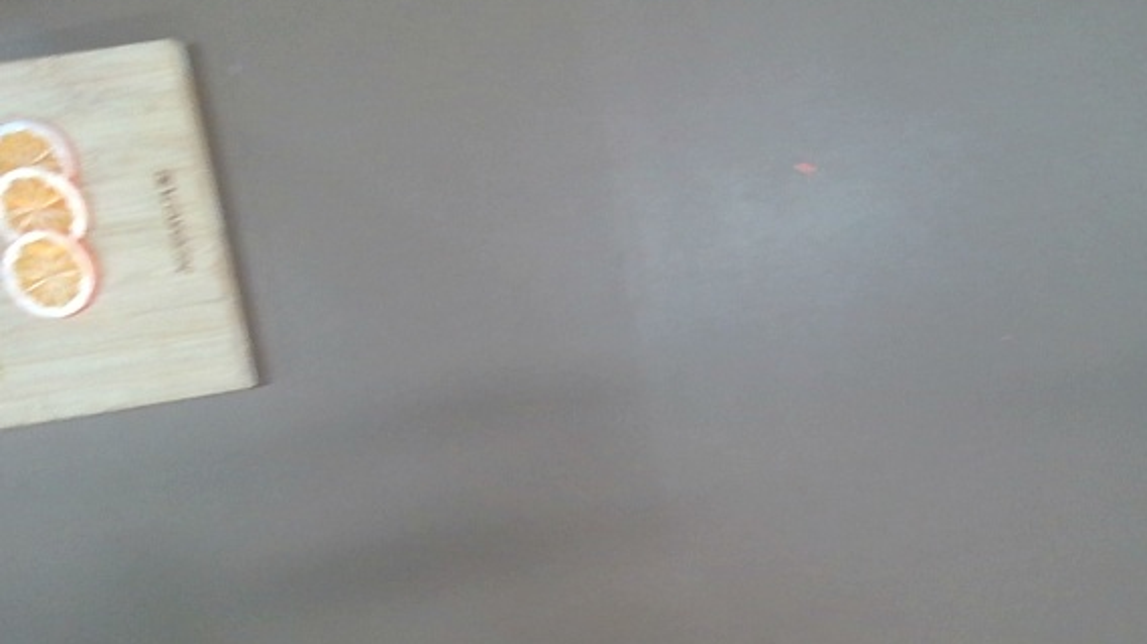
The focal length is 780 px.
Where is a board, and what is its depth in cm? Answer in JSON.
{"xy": [158, 338], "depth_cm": 53.7}
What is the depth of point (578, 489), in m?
0.575
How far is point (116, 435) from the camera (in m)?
0.558
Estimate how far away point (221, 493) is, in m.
0.565
